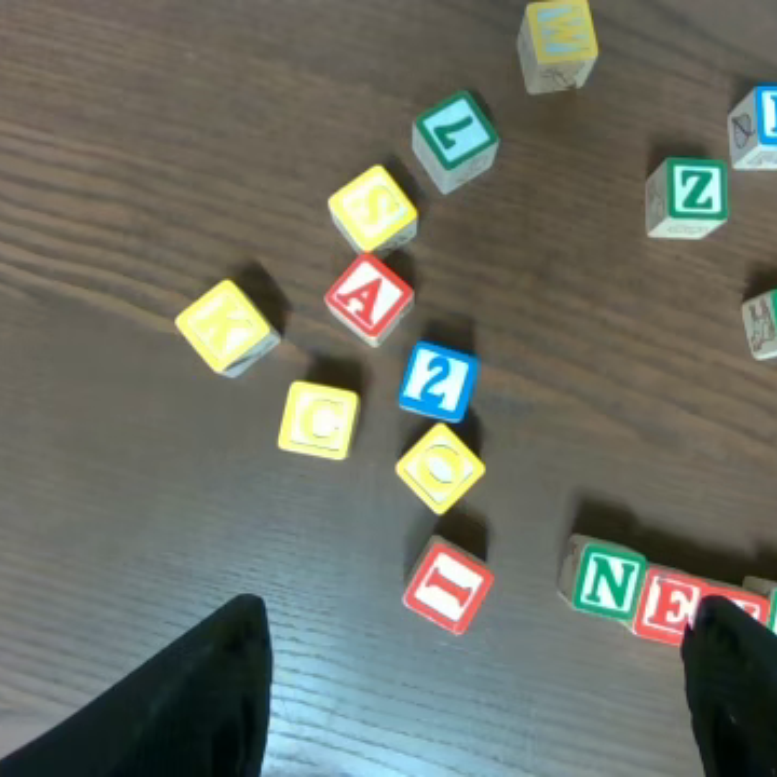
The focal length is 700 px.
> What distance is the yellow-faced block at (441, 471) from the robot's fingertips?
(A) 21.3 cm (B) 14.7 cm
A
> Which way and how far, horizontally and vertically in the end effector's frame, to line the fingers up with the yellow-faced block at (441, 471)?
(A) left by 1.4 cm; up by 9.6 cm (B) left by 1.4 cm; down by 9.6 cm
B
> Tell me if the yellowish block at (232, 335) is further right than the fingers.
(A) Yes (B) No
B
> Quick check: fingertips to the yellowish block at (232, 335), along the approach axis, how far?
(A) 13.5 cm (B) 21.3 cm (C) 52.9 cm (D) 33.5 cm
B
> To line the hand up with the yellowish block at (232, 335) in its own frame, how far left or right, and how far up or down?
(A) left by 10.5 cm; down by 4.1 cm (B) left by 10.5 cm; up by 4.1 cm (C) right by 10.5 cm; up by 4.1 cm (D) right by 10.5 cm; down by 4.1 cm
A
